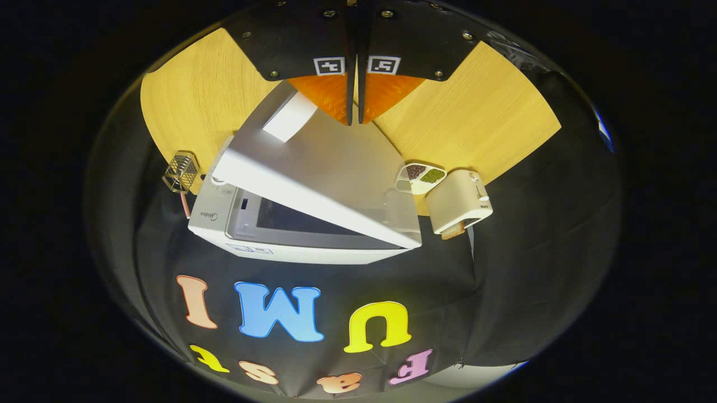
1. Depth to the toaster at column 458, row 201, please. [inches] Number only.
18.8
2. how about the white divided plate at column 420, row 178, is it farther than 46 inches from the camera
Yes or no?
no
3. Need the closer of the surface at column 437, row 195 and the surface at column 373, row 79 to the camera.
surface at column 373, row 79
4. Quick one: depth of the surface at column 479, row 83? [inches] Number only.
8.6
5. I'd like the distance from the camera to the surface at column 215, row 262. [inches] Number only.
20.2
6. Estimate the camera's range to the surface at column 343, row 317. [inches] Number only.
22.8
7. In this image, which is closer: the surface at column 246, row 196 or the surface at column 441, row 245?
surface at column 246, row 196
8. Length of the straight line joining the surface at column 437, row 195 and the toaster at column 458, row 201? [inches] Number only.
4.6
